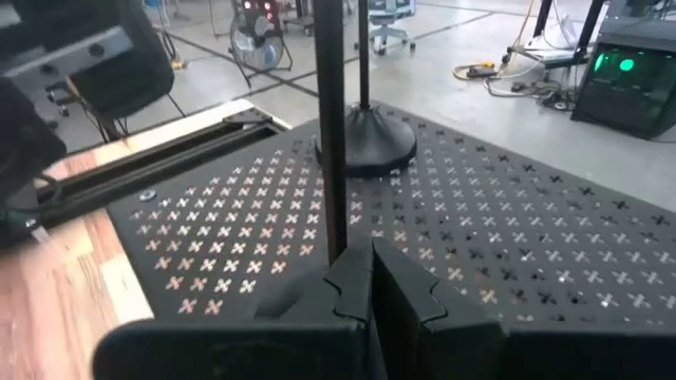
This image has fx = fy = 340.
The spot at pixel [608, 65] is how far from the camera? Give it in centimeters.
about 213 centimeters
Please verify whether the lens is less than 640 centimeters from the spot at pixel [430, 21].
yes
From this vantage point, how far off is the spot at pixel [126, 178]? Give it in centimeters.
about 45 centimeters
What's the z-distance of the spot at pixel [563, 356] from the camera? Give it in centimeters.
about 4 centimeters
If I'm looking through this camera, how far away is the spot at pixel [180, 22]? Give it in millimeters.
about 4835 millimeters
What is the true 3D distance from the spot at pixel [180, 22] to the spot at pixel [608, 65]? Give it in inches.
about 198 inches
